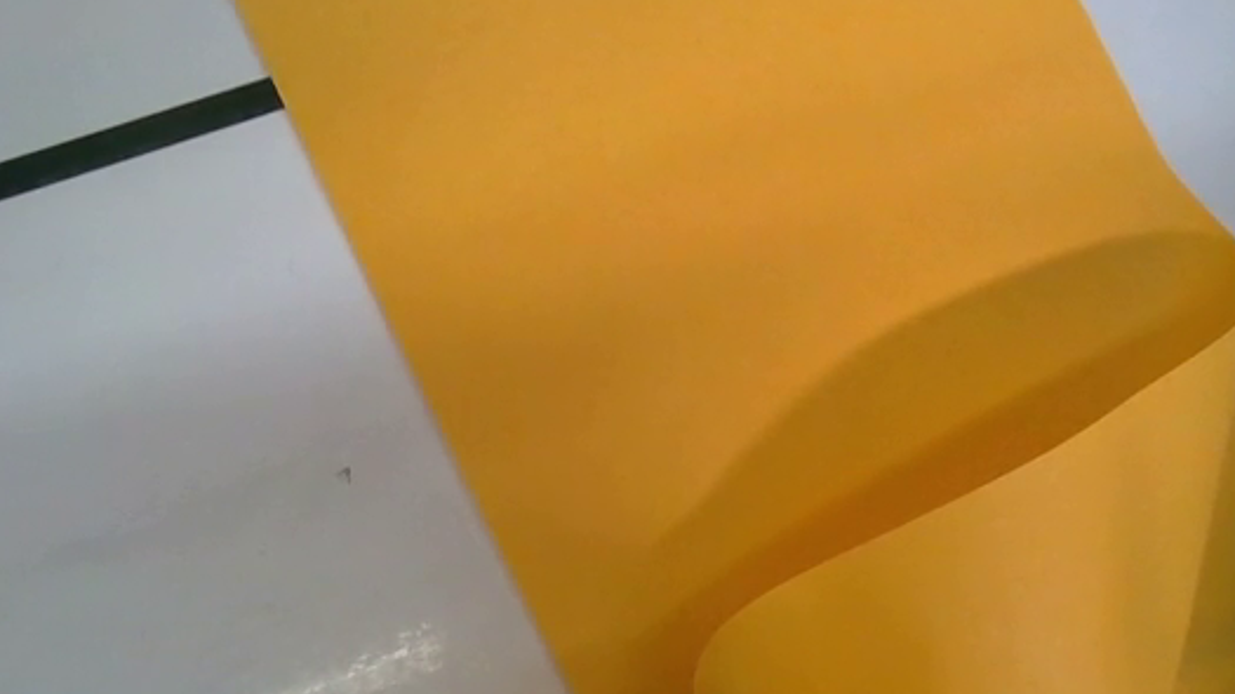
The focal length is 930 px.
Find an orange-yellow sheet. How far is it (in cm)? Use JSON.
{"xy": [819, 318], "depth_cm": 10.7}
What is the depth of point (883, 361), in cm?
10.8
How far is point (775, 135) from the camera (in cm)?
10.9
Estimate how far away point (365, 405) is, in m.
0.101
